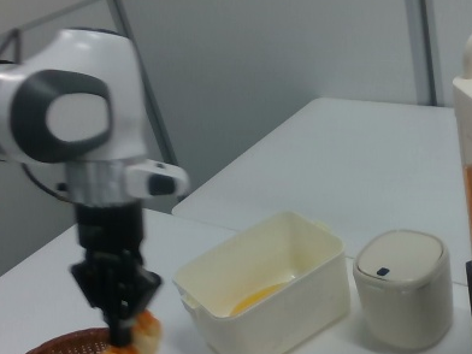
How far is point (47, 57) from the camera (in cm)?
70.5
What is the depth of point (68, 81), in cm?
69.0
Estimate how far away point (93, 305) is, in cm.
86.2
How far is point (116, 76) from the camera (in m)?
0.75
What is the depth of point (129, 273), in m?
0.82
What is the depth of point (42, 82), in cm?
67.4
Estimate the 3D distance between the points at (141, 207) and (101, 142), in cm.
10.0
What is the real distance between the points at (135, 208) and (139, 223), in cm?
1.9
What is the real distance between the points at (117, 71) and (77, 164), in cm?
10.6
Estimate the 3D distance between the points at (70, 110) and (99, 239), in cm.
16.1
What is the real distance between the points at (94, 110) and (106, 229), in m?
0.14
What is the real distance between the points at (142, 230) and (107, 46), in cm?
20.6
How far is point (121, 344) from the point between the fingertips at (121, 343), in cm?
1.2
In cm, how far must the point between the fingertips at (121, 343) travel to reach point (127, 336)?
2.2
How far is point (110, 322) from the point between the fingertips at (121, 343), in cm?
3.3
